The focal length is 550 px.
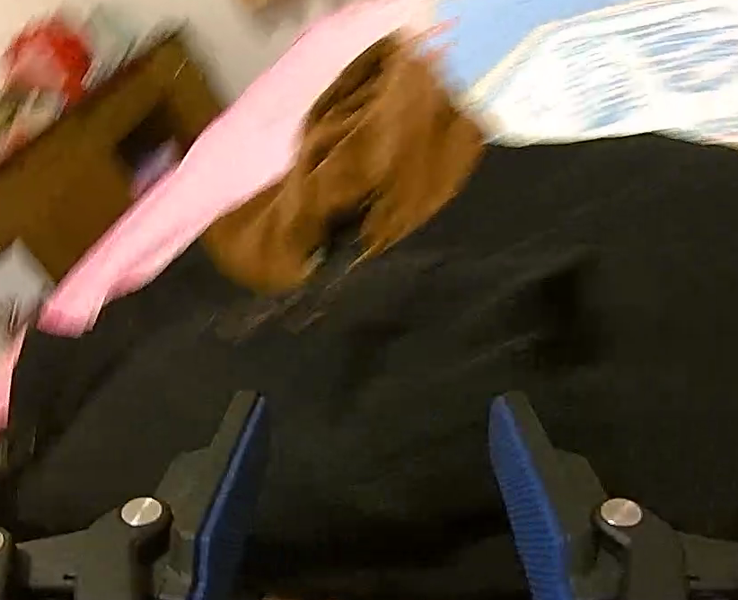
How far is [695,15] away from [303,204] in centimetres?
33.2

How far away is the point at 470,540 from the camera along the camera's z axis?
0.455ft

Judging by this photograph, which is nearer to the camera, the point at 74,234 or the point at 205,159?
the point at 205,159

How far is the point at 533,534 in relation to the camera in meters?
0.082

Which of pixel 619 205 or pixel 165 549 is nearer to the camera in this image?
pixel 165 549

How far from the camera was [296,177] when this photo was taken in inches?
14.04

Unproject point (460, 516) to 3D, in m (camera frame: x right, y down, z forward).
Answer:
(0.024, 0.058, 0.138)

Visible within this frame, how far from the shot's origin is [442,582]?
0.135m

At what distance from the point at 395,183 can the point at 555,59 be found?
0.201 metres

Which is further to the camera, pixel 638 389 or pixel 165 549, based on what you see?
pixel 638 389

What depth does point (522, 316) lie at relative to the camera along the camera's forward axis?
6.46 inches

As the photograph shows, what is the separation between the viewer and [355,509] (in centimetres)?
14.4

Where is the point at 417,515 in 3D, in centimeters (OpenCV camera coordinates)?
(1.3, 5.7, 13.9)

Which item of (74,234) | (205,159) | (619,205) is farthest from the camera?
(74,234)

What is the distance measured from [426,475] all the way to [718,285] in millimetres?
105

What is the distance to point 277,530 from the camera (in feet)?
0.497

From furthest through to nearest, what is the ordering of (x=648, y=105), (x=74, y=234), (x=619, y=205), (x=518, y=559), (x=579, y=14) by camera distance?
(x=74, y=234) → (x=579, y=14) → (x=648, y=105) → (x=619, y=205) → (x=518, y=559)

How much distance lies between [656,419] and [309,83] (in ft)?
2.183

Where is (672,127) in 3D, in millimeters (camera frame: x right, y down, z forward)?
(158, -87, 246)

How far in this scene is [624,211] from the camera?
19.4 cm

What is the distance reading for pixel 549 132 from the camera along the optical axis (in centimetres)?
30.3

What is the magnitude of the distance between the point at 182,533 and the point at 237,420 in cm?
3.4

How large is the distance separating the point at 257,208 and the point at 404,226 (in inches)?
5.32
